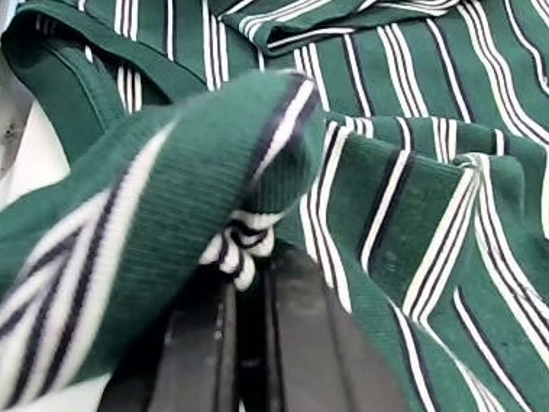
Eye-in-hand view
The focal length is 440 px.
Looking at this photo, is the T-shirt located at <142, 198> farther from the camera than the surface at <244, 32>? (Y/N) N
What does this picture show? A black gripper is pinching part of a green garment with white and dark stripes, which is spread over a white surface.
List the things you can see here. Green striped garment, black gripper fingers, white surface
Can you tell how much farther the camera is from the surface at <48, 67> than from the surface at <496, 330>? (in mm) approximately 26 mm
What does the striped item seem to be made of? It seems to be made of soft, ribbed knit fabric.
